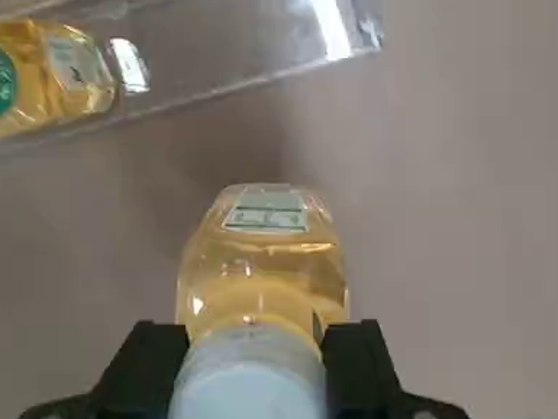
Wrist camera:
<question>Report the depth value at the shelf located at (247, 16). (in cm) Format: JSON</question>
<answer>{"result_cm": 38.1}</answer>
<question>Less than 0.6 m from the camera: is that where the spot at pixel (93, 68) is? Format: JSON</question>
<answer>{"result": true}</answer>
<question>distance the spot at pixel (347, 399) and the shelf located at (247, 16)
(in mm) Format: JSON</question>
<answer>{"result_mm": 322}</answer>
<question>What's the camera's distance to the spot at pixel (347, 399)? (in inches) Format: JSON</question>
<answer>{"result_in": 4.3}</answer>
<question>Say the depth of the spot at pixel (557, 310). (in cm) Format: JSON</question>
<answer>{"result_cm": 43.1}</answer>
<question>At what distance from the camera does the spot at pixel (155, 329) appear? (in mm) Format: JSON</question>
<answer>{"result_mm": 138}</answer>
